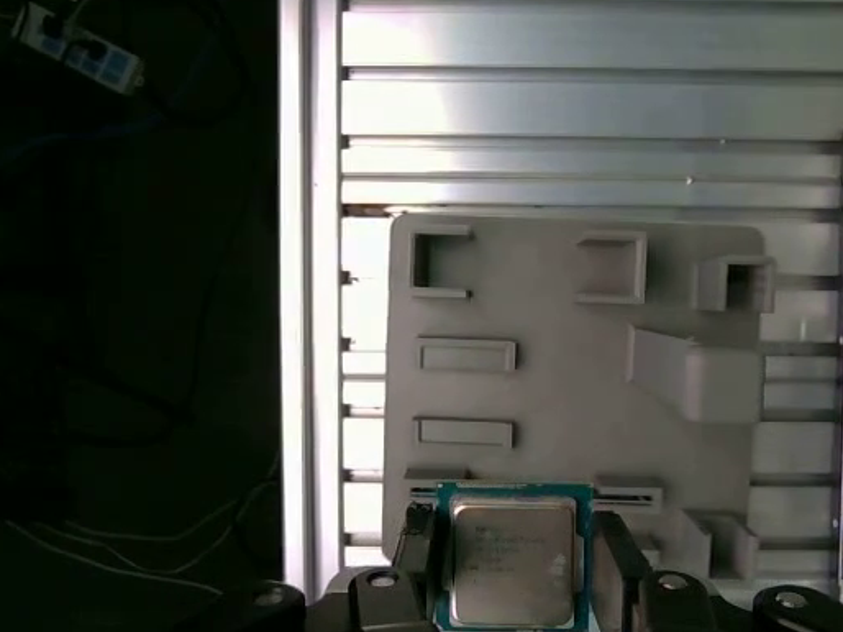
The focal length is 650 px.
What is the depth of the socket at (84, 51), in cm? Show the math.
Physical size ≈ 25.4 cm
Opposite edges: (20, 18), (141, 82)
Apparent size = √((141 - 20)² + (82 - 18)²) = 137 px
Distance from the camera = focal length · physical size / apparent size = 650 · 25.4 / 137 = 120.5 cm
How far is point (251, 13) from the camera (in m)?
1.190
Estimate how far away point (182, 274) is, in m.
1.223
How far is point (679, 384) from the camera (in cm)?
25.5
